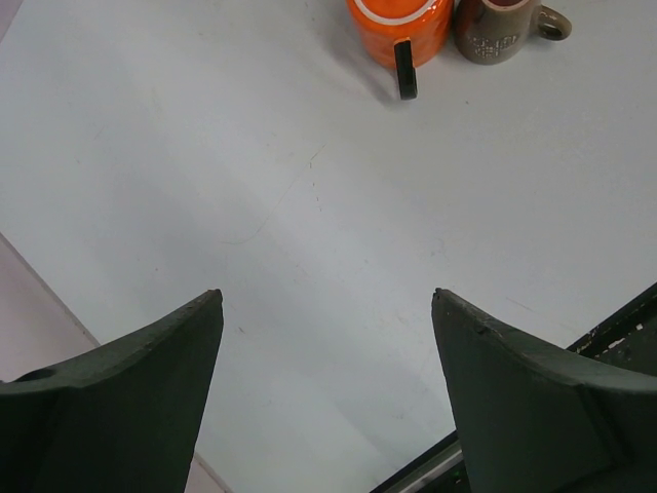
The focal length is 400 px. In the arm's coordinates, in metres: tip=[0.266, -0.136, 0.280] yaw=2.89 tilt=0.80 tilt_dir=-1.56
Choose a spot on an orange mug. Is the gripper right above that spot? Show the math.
Orange mug: at (404, 33)
Spot straight below the gripper: (399, 236)
Gap right in the image: about 0.011 m
Gap up in the image: about 0.163 m
Image right, in the arm's axes = (cos(yaw), sin(yaw)) = (cos(2.89), sin(2.89)) = (-0.969, 0.249)
Image up, in the arm's axes = (-sin(yaw), cos(yaw)) = (-0.249, -0.969)
Move = gap right * image right + gap up * image up = 0.011 * (-0.969, 0.249) + 0.163 * (-0.249, -0.969) = (-0.051, -0.155) m
Goal = tip + move = (0.266, -0.136) + (-0.051, -0.155) = (0.215, -0.291) m
Length of the move = sqrt((-0.051)^2 + (-0.155)^2) = 0.163 m
Lined up (within 0.02 m)? 0.163 >= 0.02, so no
